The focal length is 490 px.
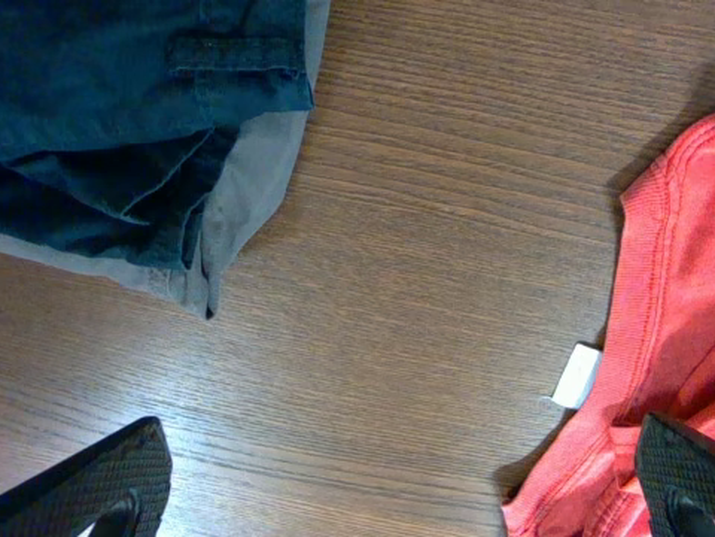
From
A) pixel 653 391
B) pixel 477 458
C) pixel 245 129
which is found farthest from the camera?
pixel 477 458

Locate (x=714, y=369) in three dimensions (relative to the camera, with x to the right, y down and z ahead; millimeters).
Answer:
(166, 47, 208)

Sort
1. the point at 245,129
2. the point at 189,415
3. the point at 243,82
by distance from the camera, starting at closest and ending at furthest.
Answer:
the point at 243,82 → the point at 245,129 → the point at 189,415

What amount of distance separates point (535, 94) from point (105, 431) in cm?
28.9

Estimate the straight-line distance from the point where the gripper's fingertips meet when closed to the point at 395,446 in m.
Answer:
0.175

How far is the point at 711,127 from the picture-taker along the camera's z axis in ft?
0.597

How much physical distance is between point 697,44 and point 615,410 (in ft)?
0.547

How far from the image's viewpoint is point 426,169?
21.4 cm

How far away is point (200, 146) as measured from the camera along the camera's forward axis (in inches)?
7.56

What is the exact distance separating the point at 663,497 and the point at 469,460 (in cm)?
18.2

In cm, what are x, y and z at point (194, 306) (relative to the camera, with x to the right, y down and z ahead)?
(-6.7, 1.6, 20.9)

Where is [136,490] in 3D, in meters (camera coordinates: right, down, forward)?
(-0.038, 0.039, 0.088)

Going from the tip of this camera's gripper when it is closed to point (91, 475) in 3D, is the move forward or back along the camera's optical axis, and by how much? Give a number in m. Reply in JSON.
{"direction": "back", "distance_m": 0.018}

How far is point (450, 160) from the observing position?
21.1cm

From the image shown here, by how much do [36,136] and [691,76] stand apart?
0.256 m

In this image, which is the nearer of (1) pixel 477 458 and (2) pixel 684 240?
(2) pixel 684 240

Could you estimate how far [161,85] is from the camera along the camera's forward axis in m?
0.178

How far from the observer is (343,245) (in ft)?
0.758

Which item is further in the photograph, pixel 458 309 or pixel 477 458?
pixel 477 458

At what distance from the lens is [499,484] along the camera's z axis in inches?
9.97

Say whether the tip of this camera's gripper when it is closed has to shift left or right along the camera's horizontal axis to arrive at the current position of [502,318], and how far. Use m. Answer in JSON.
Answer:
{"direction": "right", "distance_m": 0.061}

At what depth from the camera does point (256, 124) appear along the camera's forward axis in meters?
0.195

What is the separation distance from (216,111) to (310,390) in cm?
14.5

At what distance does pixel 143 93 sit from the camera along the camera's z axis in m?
0.180

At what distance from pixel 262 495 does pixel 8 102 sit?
0.225 metres

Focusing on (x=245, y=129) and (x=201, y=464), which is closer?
(x=245, y=129)

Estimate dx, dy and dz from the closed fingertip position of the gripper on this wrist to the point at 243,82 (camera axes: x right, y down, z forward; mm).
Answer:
(-48, -99, 79)
